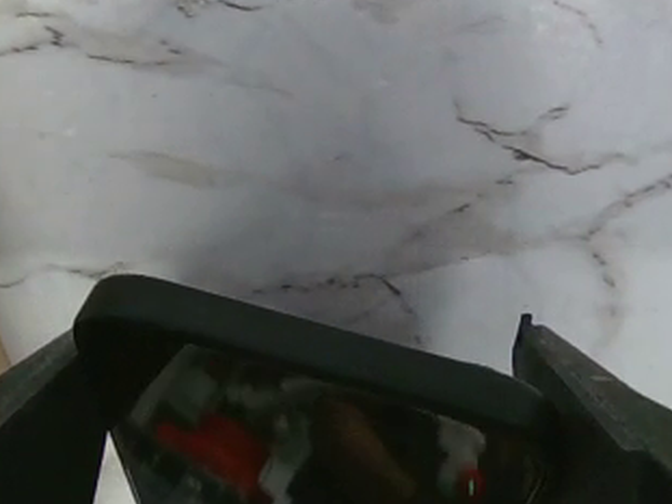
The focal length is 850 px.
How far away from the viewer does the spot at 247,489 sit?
14.2 cm

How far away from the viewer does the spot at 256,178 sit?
15.9 cm

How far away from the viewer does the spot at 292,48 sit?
14.5 cm

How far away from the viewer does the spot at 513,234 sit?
16.6 cm

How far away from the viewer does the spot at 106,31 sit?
14.4 cm

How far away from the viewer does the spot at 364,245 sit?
16.8 cm

